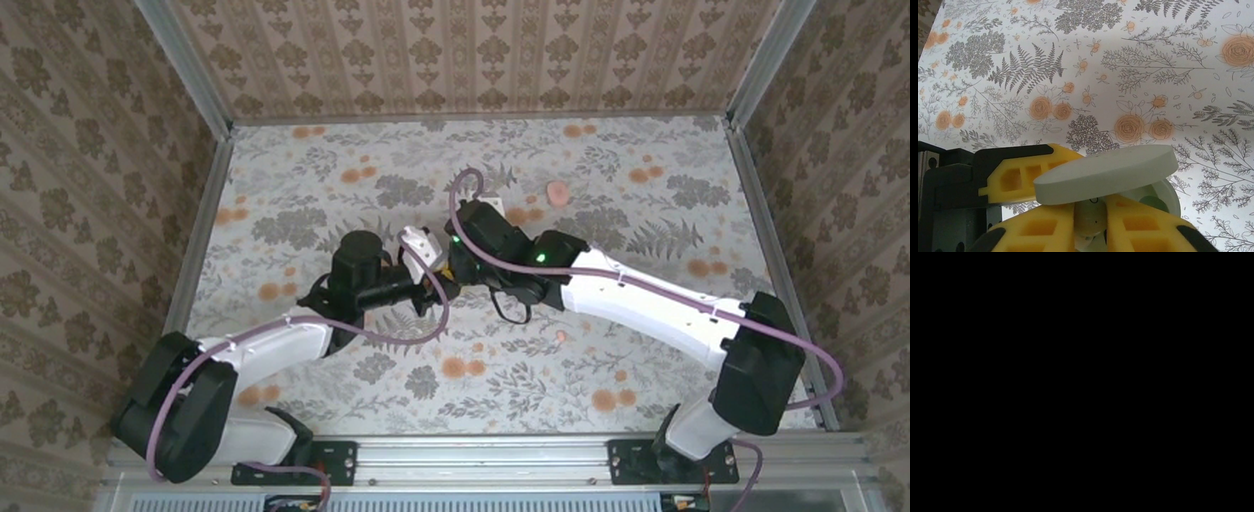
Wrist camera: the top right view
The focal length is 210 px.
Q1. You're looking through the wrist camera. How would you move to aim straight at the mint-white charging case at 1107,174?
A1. Lining the jaws up with the mint-white charging case at 1107,174 requires a translation of 0.5 cm to the right and 2.7 cm up.

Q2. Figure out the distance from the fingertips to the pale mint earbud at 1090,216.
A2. Distance from the fingertips to the pale mint earbud at 1090,216: 0.9 cm.

